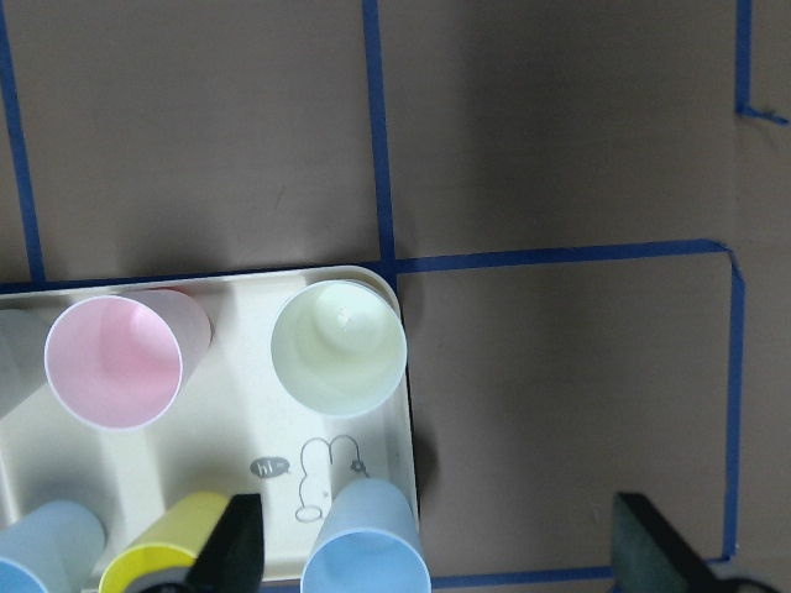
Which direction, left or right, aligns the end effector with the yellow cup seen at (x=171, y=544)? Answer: Left
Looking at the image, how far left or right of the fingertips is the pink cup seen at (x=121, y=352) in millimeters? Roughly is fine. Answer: Left by 194 millimeters
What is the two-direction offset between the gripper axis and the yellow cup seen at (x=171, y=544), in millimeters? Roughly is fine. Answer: Left by 146 millimeters, down by 104 millimeters
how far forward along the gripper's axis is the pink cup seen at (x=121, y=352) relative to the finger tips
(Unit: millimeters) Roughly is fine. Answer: 211 millimeters
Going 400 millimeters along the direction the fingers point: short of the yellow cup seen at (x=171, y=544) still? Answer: No
